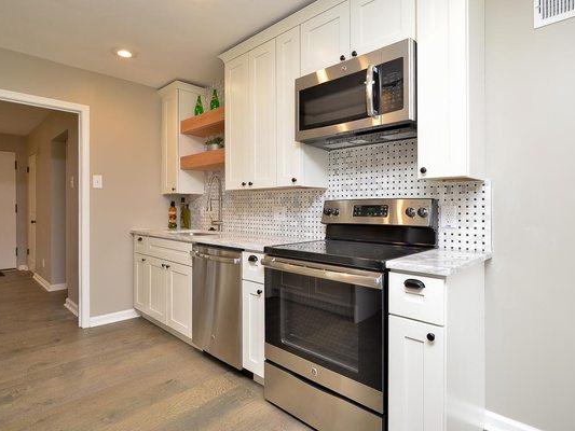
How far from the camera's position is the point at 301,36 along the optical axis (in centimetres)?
220

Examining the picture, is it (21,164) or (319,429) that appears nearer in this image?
(319,429)

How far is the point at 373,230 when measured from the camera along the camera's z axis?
2069 millimetres

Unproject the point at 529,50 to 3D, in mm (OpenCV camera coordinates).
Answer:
(1154, -792, 1637)

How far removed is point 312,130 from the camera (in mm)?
2094

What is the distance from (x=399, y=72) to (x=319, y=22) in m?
0.71

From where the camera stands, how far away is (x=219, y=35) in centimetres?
258

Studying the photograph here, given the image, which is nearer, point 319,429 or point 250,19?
point 319,429

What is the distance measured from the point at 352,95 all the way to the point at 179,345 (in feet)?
7.66

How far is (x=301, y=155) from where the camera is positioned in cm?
226

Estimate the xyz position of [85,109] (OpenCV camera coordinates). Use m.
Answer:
(-1.93, -1.01, 3.22)

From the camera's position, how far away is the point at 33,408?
1.92 metres

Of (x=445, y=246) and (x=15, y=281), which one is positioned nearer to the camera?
(x=445, y=246)

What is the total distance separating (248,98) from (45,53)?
1865mm

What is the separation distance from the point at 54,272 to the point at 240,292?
378 cm

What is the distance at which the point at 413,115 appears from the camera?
1683mm

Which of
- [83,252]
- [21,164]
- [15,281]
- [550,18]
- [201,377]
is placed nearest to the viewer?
[550,18]

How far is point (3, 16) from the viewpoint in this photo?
2.32 metres

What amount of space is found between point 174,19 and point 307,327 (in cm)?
223

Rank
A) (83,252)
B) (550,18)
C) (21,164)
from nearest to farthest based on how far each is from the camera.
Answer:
1. (550,18)
2. (83,252)
3. (21,164)

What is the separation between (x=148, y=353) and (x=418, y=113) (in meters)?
2.53

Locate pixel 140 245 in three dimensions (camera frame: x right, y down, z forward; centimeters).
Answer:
(-147, 30, 339)

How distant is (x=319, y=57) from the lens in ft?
6.88
